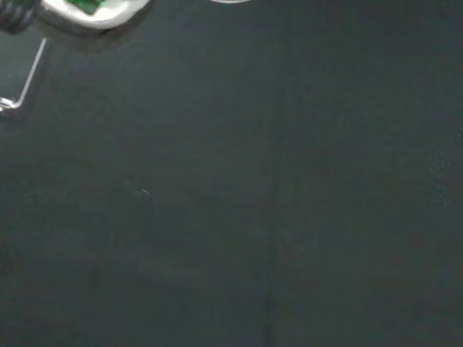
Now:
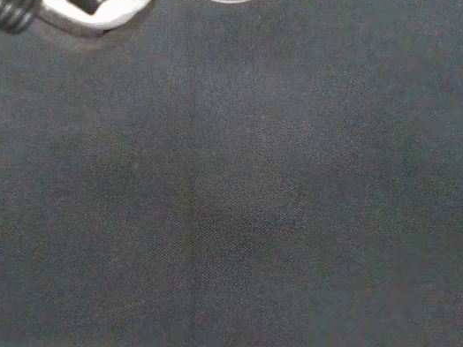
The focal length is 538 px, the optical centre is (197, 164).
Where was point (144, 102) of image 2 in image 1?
[257, 181]
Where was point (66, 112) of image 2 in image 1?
[219, 178]
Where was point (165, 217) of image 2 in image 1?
[264, 242]
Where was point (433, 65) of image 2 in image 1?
[407, 193]
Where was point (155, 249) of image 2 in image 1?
[258, 257]
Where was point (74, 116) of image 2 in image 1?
[223, 181]
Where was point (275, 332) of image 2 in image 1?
[312, 311]
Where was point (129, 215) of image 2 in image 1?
[246, 237]
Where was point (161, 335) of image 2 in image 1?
[257, 300]
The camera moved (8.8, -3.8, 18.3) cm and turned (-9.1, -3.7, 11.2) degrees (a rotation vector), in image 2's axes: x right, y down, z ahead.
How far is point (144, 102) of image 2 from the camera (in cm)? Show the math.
In image 1: (257, 181)
Lens distortion: small
With the camera's turn undone = (257, 181) rotated by (9.1, 3.7, -11.2) degrees = (287, 80)
Shift in x = 287 - 144 = 143 px
Pixels from centre = 287 - 197 = 90 px
Depth = (focal length × move right - pixels from centre × move ahead) / shift = (538 × 8.8 - 90 × 18.3) / 143 = (4734.4 - 1647) / 143 = 3087.4 / 143 = 21.6 cm
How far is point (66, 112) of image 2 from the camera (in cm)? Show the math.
In image 1: (219, 178)
Lens distortion: small
With the camera's turn undone = (219, 178) rotated by (9.1, 3.7, -11.2) degrees = (248, 84)
Shift in x = 248 - 66 = 182 px
Pixels from centre = 248 - 197 = 51 px
Depth = (focal length × move right - pixels from centre × move ahead) / shift = (538 × 8.8 - 51 × 18.3) / 182 = (4734.4 - 933.3) / 182 = 3801.1 / 182 = 20.9 cm
